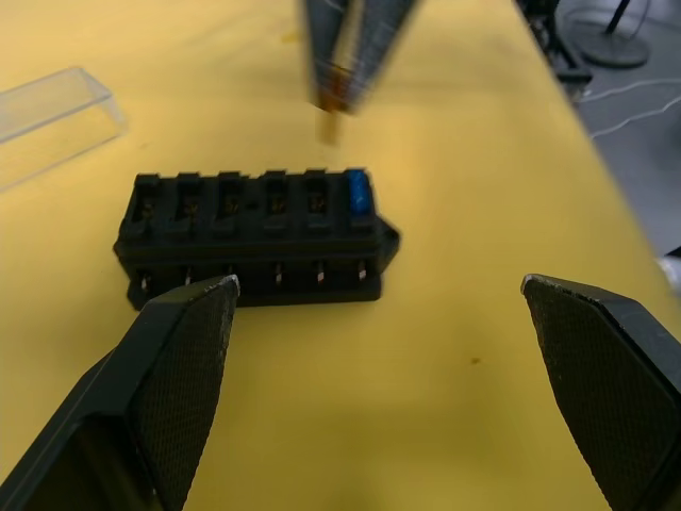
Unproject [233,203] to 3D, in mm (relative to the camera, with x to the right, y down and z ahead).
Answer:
(-38, -19, 154)

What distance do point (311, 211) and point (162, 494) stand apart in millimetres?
102

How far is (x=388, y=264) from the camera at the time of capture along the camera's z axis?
0.166 meters

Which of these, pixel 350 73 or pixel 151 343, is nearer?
pixel 151 343

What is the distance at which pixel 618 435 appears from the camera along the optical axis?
0.222ft

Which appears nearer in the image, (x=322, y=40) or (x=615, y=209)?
(x=322, y=40)

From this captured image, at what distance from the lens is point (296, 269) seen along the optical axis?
149mm

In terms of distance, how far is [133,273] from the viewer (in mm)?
143

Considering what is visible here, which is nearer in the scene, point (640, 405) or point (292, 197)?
point (640, 405)

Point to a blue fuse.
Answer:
(359, 193)

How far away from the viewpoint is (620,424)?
0.221ft

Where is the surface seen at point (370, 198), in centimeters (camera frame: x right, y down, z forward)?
(1.2, -2.0, 14.9)

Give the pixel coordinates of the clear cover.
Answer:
(54, 109)

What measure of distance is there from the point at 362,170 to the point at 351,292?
0.045 metres

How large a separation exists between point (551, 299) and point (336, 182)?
89 mm

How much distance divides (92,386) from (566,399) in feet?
0.278

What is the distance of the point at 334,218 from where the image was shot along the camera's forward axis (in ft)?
0.476

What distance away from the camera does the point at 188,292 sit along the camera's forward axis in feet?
0.273

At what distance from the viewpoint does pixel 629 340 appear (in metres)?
0.066
